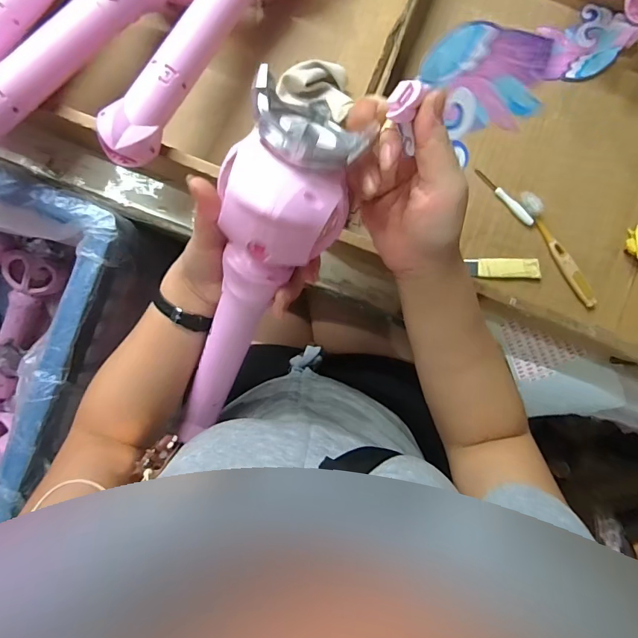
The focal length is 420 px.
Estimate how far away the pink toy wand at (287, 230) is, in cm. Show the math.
Endpoints: (301, 104), (187, 441)
Actual span ≈ 27.7 cm
Apparent span = √((301 − 187)² + (441 − 104)²) = 356 px
Distance = focal length × actual span / apparent span = 420 × 27.7 / 356 = 32.7 cm
